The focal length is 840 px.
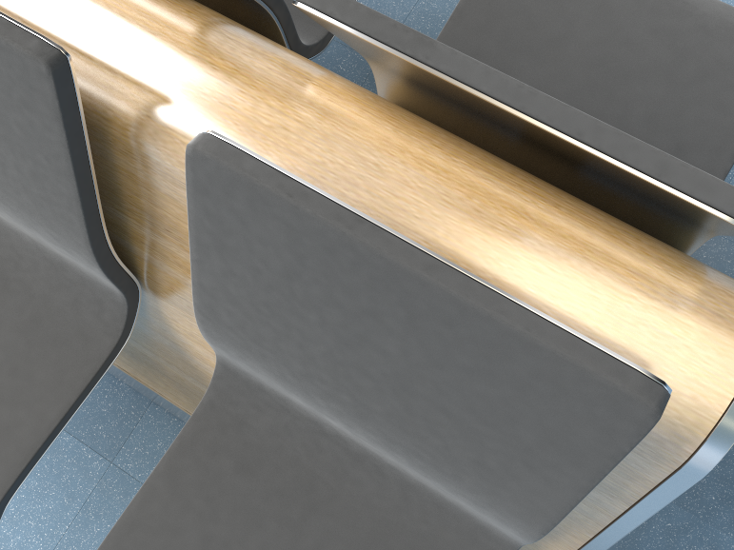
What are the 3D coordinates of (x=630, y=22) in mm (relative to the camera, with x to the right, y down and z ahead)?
(407, -390, 1340)

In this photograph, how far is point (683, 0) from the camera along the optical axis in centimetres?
135

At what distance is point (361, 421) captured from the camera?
1.00 metres

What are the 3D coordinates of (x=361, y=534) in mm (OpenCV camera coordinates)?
(-8, 364, 1173)

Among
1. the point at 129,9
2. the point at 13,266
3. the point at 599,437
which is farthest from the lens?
the point at 13,266

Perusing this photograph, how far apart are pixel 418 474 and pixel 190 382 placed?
538 mm

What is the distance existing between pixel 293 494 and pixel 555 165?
22.8 inches

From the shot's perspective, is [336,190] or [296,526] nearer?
[336,190]

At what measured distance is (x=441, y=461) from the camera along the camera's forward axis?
96 centimetres

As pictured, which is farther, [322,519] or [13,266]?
[13,266]

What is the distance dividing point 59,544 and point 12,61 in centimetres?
105

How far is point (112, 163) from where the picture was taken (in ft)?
3.38

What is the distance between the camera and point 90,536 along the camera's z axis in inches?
61.8

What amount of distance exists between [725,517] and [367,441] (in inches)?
31.6

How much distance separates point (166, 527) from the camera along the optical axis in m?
1.17

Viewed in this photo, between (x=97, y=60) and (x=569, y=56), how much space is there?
740mm

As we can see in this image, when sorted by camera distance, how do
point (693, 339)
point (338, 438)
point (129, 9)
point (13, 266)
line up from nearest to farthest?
point (693, 339) < point (129, 9) < point (338, 438) < point (13, 266)

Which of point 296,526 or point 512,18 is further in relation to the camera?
point 512,18

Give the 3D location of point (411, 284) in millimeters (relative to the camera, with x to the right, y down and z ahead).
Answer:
(40, 8, 755)

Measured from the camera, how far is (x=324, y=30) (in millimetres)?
1401

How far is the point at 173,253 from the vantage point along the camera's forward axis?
112 centimetres

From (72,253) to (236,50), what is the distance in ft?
1.26

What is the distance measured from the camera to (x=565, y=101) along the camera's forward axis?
133cm
